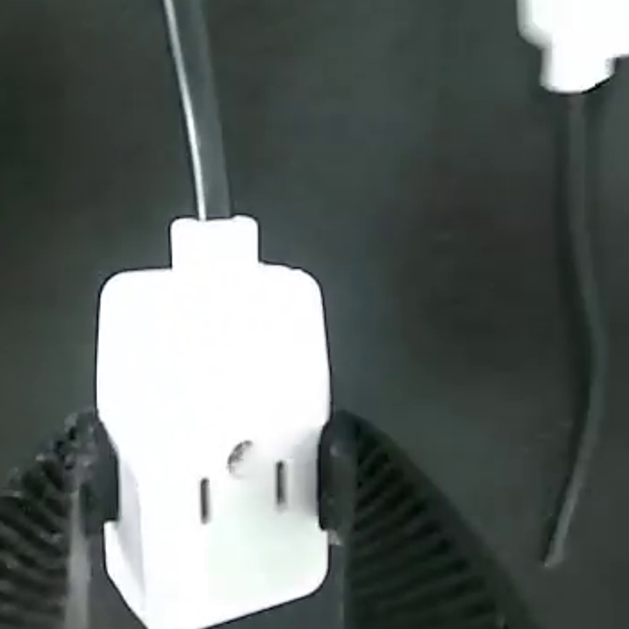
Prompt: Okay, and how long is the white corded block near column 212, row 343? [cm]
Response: ~6.4 cm

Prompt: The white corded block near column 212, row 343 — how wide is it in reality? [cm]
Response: ~3.4 cm

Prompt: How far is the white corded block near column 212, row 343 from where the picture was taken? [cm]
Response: ~12.2 cm

